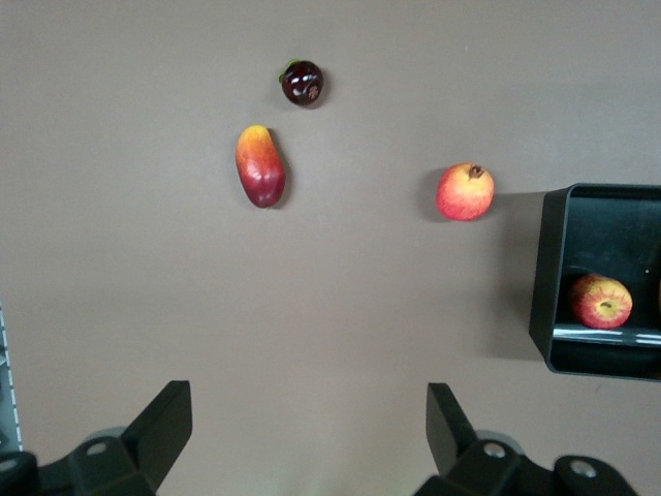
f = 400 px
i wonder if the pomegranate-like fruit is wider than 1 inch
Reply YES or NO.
YES.

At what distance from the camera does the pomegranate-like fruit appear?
21 inches.

